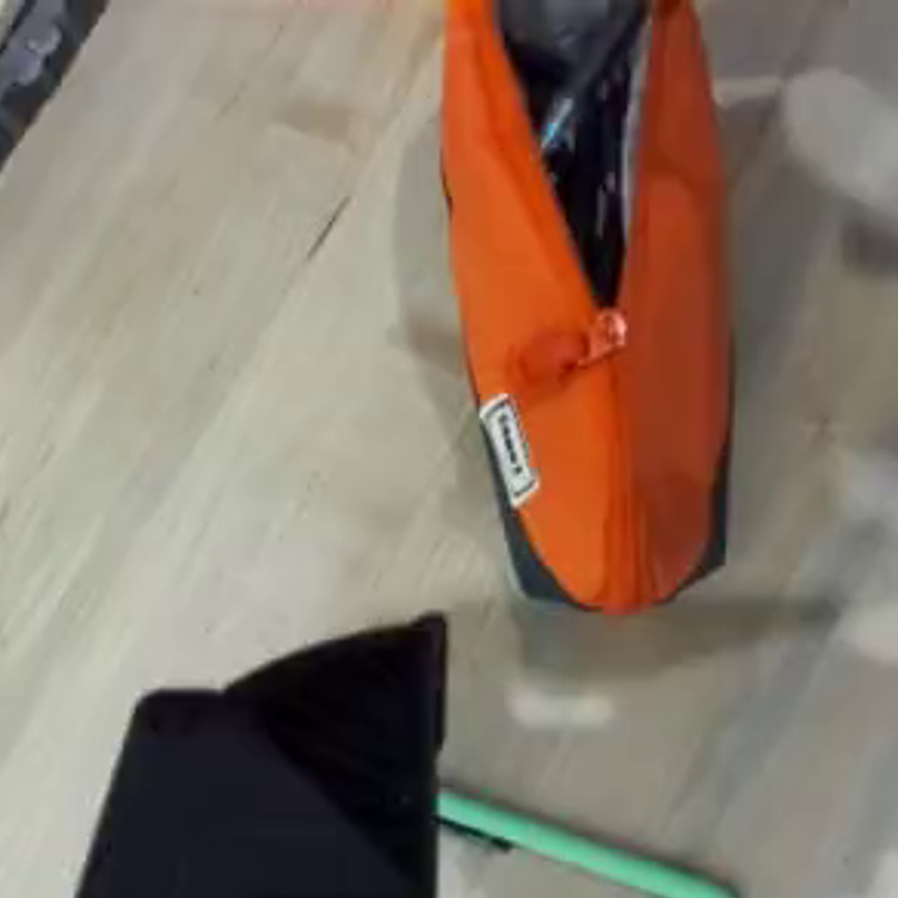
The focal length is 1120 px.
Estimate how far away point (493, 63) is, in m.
0.364
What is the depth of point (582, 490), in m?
0.362
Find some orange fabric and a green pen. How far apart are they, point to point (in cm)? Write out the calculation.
Orange fabric: at (610, 373), depth ≈ 34.4 cm
Green pen: at (465, 813), depth ≈ 41.4 cm
Offset in the image plane ≈ 15.7 cm
Depth offset = 41.4 − 34.4 = 7.0 cm
Total distance = √(offset in the image plane² + depth offset²) = √(15.7² + 7.0²) = 17.2 cm
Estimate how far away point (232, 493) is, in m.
0.447
